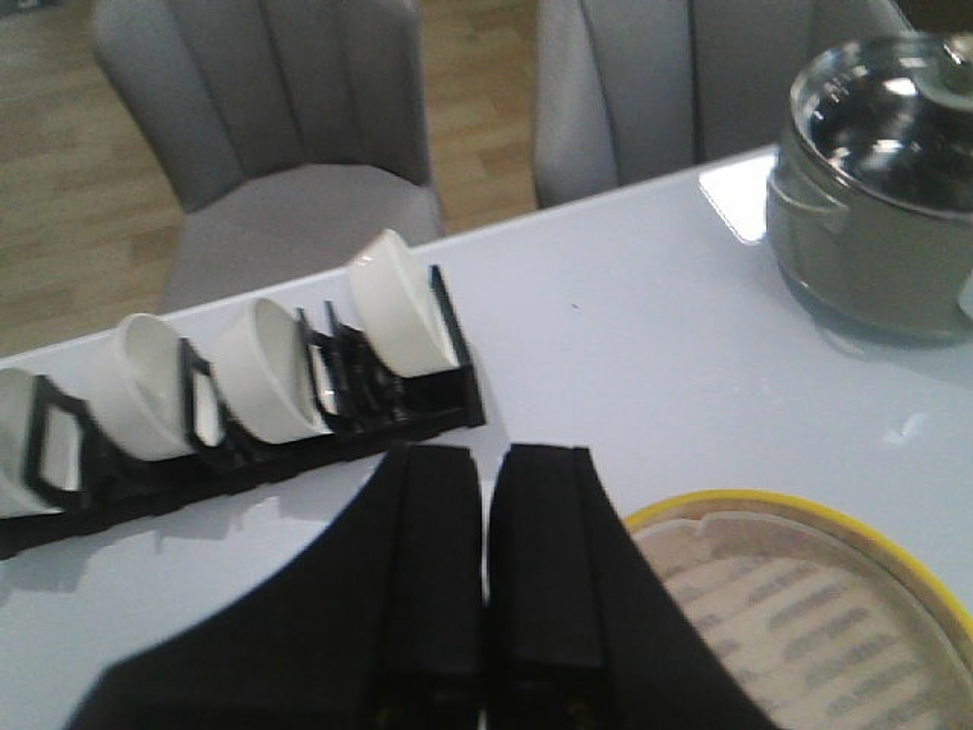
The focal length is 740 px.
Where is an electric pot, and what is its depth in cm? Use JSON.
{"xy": [870, 186], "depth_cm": 55.5}
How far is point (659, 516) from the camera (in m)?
0.418
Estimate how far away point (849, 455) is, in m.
0.572
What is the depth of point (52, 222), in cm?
220.5
